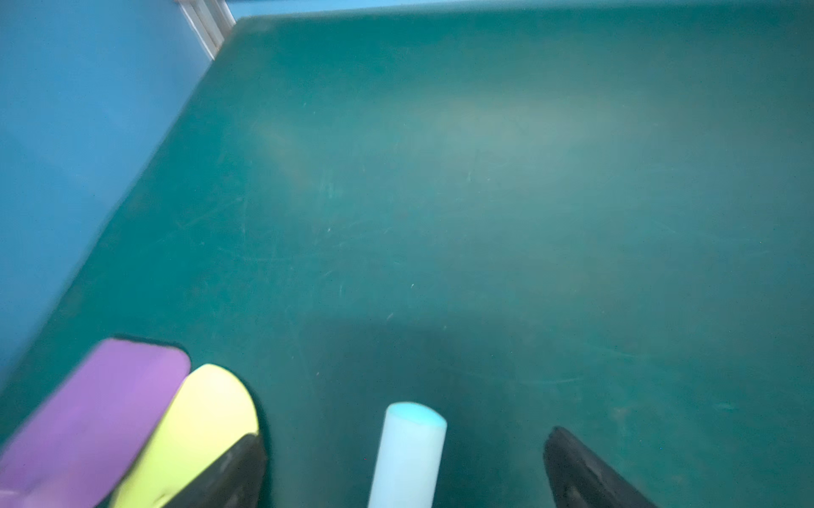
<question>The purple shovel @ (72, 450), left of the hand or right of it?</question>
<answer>Left</answer>
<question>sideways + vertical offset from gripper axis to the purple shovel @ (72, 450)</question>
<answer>162 mm left, 44 mm down</answer>
